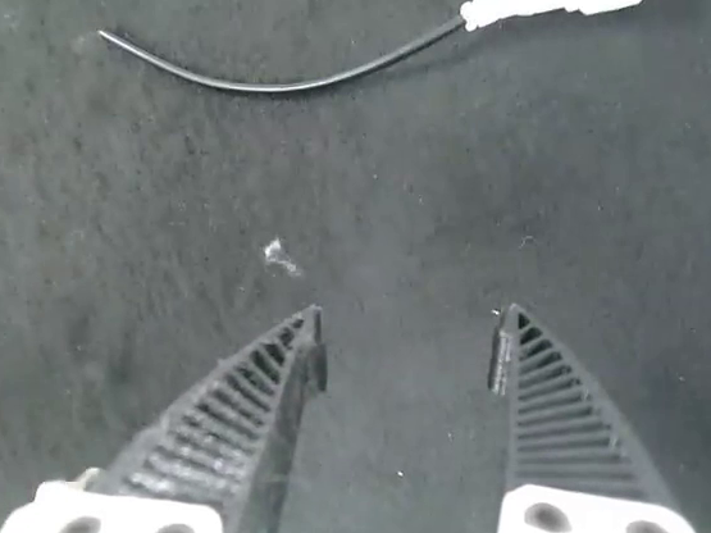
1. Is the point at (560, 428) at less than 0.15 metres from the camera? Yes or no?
Yes
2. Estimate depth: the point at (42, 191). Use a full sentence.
The depth of the point at (42, 191) is 0.199 metres.
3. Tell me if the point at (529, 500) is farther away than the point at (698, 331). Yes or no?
No
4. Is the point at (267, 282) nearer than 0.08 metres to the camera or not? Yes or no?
No
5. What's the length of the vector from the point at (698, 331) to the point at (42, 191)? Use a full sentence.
A straight line from the point at (698, 331) to the point at (42, 191) would be 0.217 metres long.
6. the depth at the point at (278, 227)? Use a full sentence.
The distance from the camera to the point at (278, 227) is 0.191 metres.
